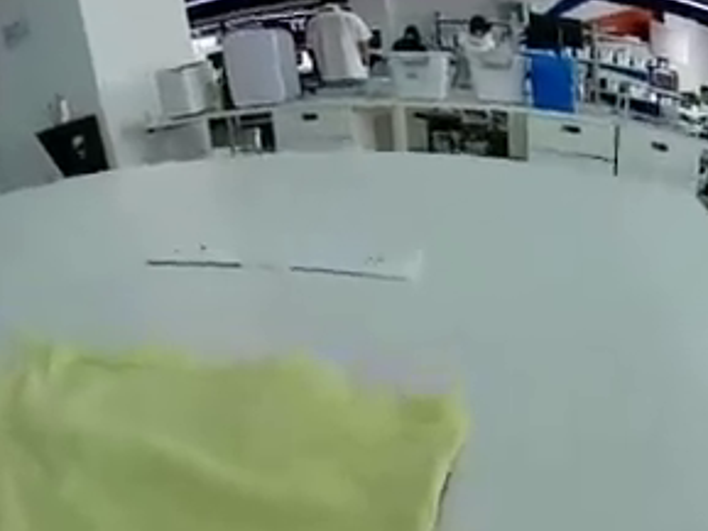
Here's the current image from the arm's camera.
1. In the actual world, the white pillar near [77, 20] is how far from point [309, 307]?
Around 262.4 cm, point to point.
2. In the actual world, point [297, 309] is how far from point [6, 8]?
Around 306.0 cm, point to point.
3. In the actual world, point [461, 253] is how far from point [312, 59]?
Around 407.7 cm, point to point.
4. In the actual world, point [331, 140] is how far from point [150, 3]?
Around 149.4 cm, point to point.
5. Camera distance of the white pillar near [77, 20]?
The camera is 222.2 cm from the white pillar near [77, 20].
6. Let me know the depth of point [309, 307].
It's 41.8 cm away.
